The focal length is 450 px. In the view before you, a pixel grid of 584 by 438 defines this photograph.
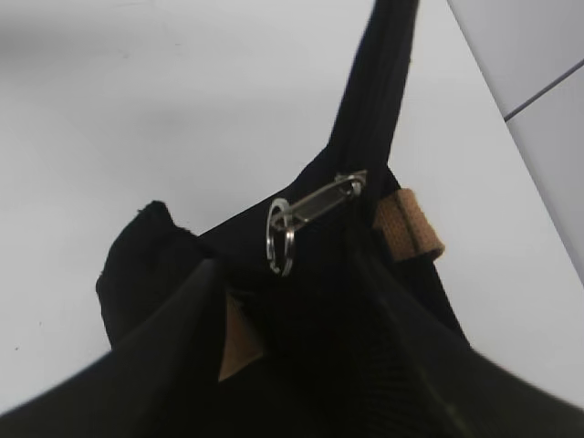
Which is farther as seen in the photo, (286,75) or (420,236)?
(286,75)

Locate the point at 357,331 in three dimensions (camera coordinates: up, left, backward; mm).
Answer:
(-32, -16, -111)

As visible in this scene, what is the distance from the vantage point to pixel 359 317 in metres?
0.109

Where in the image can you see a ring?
(289, 239)

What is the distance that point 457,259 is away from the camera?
0.390 meters

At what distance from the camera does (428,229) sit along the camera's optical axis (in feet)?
0.559

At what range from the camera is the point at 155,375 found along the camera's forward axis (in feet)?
0.227

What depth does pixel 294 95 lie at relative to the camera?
41.1 centimetres

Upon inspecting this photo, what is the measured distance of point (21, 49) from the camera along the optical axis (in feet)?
1.192

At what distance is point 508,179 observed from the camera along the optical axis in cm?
43.5

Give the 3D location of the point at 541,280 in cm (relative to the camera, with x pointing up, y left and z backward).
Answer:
(-7.0, -22.1, -40.2)

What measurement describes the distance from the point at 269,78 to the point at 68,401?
376 mm

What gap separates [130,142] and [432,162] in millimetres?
267

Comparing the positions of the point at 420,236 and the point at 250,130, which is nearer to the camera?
the point at 420,236

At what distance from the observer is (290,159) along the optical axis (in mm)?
386

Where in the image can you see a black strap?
(374, 82)

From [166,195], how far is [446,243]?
0.240 metres

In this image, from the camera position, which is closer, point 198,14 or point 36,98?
point 36,98

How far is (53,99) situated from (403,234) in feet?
1.014
